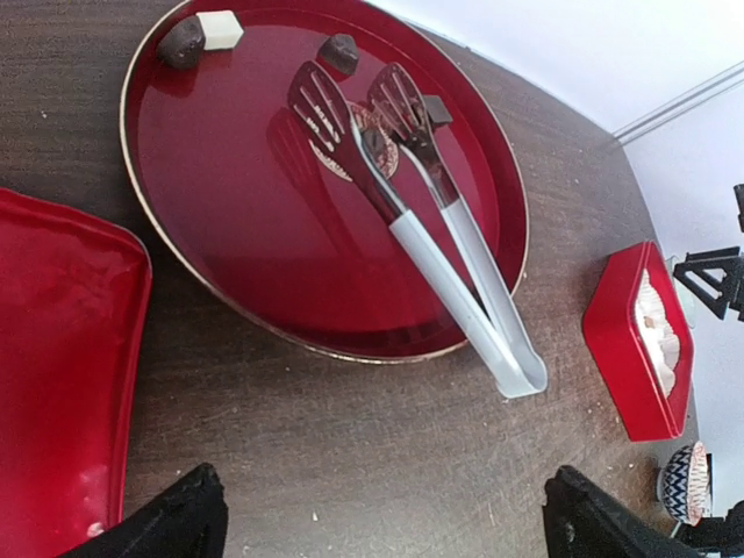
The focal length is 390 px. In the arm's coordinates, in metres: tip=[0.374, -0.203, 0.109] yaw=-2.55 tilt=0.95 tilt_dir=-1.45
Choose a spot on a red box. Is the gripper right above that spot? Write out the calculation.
Red box: pixel (652, 417)
Where the gripper would land: (275, 465)
Error right in the picture ≈ 0.377 m
Error up in the picture ≈ 0.016 m
Picture right, in the arm's axes = (cos(yaw), sin(yaw)) = (cos(-2.55), sin(-2.55)) = (-0.830, -0.558)
Picture up, in the arm's axes = (-sin(yaw), cos(yaw)) = (0.558, -0.830)
Move = error right × picture right + error up × picture up = 0.377 × (-0.830, -0.558) + 0.016 × (0.558, -0.830) = (-0.304, -0.224) m
Goal = tip + move = (0.374, -0.203) + (-0.304, -0.224) = (0.070, -0.427) m
Distance to move = √((-0.304)² + (-0.224)²) = 0.378 m
Lined up (within 0.02 m)? 0.378 ≥ 0.02, so no
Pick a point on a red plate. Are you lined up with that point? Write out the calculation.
Red plate: pixel (283, 237)
Where the gripper would land: (275, 465)
Error right in the picture ≈ -0.008 m, ignoring height (the point only appears right of the landing spot because of the viewpoint)
Error up in the picture ≈ 0.119 m
Picture right, in the arm's axes = (cos(yaw), sin(yaw)) = (cos(-2.55), sin(-2.55)) = (-0.830, -0.558)
Picture up, in the arm's axes = (-sin(yaw), cos(yaw)) = (0.558, -0.830)
Move = error right × picture right + error up × picture up = -0.008 × (-0.830, -0.558) + 0.119 × (0.558, -0.830) = (0.073, -0.094) m
Goal = tip + move = (0.374, -0.203) + (0.073, -0.094) = (0.447, -0.297) m
Distance to move = √(0.073² + (-0.094)²) = 0.119 m
Lined up (within 0.02 m)? 0.119 ≥ 0.02, so no
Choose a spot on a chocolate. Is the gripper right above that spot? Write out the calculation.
Chocolate: pixel (181, 47)
Where the gripper would land: (275, 465)
Error right in the picture ≈ -0.098 m
Error up in the picture ≈ 0.209 m
Picture right, in the arm's axes = (cos(yaw), sin(yaw)) = (cos(-2.55), sin(-2.55)) = (-0.830, -0.558)
Picture up, in the arm's axes = (-sin(yaw), cos(yaw)) = (0.558, -0.830)
Move = error right × picture right + error up × picture up = -0.098 × (-0.830, -0.558) + 0.209 × (0.558, -0.830) = (0.198, -0.119) m
Goal = tip + move = (0.374, -0.203) + (0.198, -0.119) = (0.572, -0.322) m
Distance to move = √(0.198² + (-0.119)²) = 0.231 m
Lined up (within 0.02 m)? 0.231 ≥ 0.02, so no
